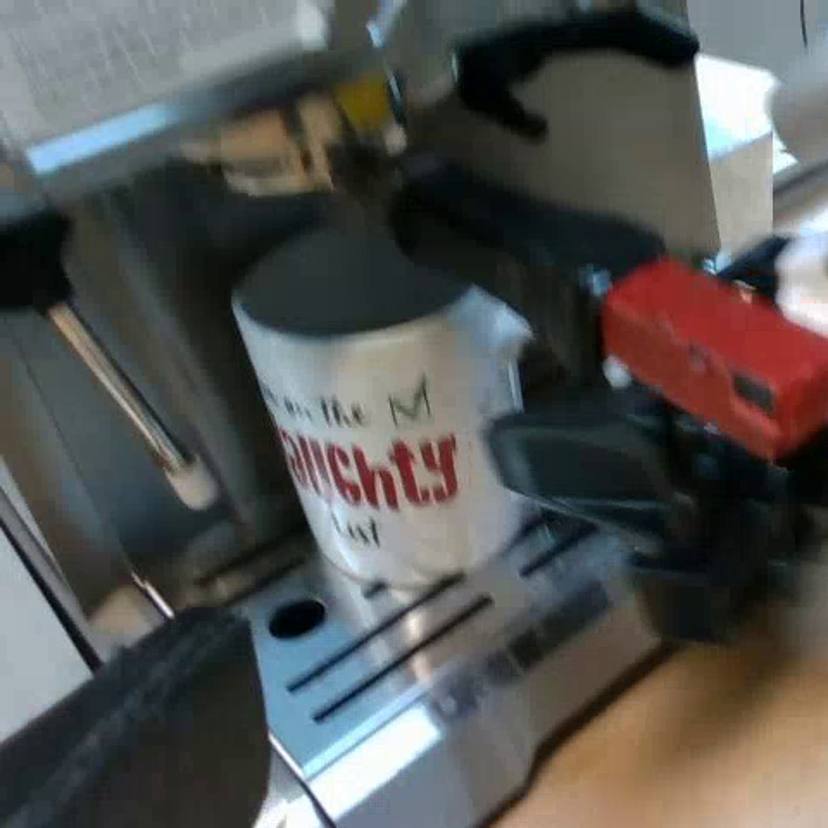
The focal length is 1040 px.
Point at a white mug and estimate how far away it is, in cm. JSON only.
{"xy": [385, 361], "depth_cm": 29.5}
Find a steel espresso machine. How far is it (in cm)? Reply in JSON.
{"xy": [432, 156], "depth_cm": 25.6}
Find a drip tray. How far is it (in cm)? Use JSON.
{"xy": [416, 702], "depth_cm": 31.2}
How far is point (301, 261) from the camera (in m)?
0.328
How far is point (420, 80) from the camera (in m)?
0.245
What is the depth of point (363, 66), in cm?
22.4
